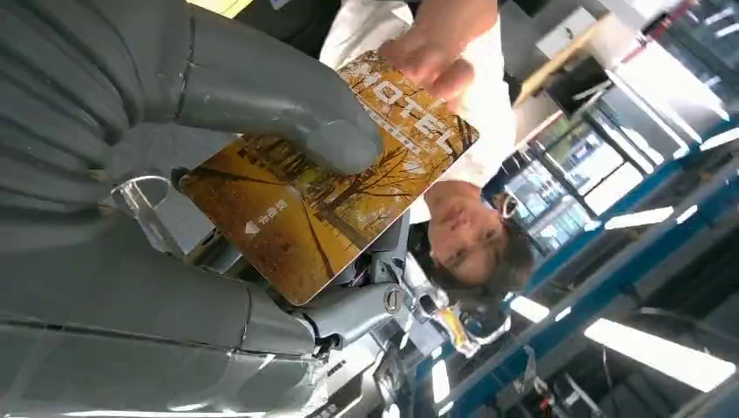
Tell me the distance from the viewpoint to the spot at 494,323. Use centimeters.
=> 198.6
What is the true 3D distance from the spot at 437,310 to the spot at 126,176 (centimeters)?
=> 156.0
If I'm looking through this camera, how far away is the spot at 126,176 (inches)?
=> 66.7
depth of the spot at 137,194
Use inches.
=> 70.2
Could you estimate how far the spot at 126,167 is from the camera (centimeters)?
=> 168.3
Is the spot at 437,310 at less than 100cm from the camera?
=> no
